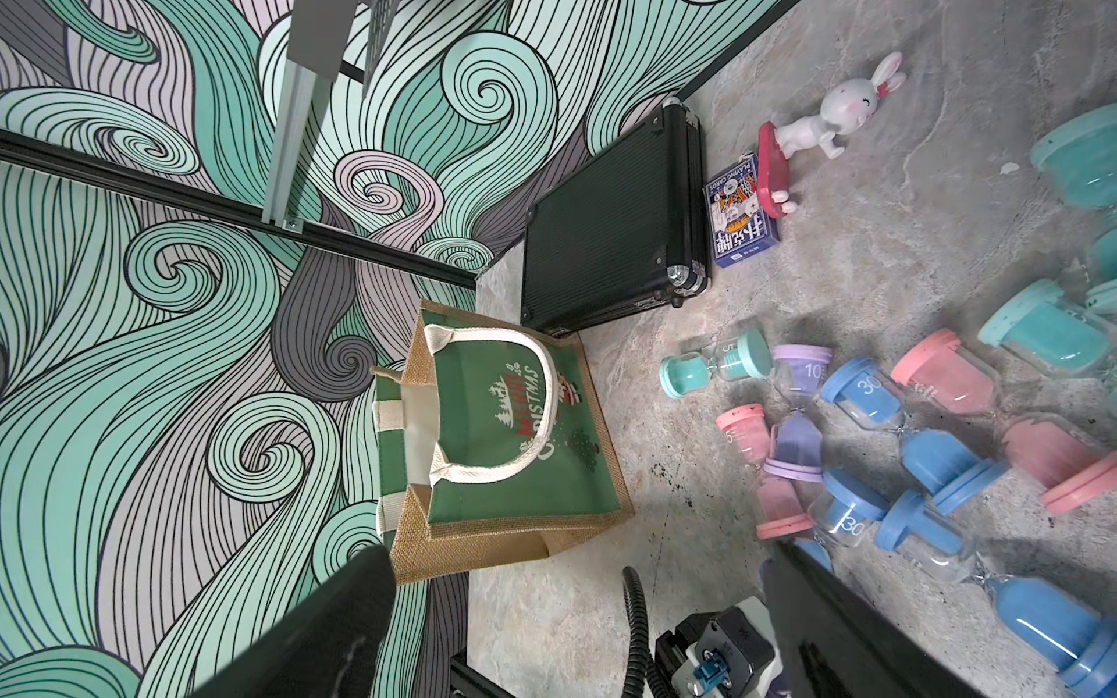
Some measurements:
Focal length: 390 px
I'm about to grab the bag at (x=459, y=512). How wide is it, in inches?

Probably around 11.1 inches.

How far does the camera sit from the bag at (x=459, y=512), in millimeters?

Maybe 355 millimeters.

